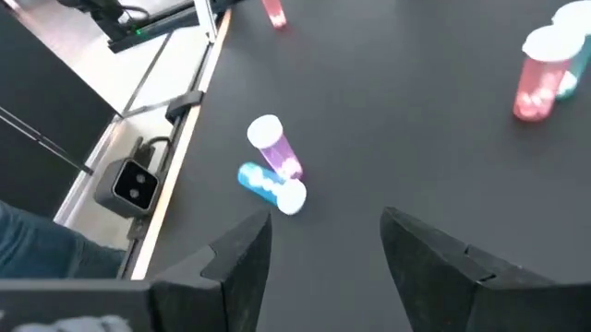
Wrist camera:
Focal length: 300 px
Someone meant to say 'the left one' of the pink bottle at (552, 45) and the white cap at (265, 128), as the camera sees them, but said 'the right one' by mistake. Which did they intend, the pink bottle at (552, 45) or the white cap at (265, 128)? The white cap.
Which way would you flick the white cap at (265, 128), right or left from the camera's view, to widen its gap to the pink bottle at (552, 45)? Left.
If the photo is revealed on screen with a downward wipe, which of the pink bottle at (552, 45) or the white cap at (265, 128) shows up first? The pink bottle.
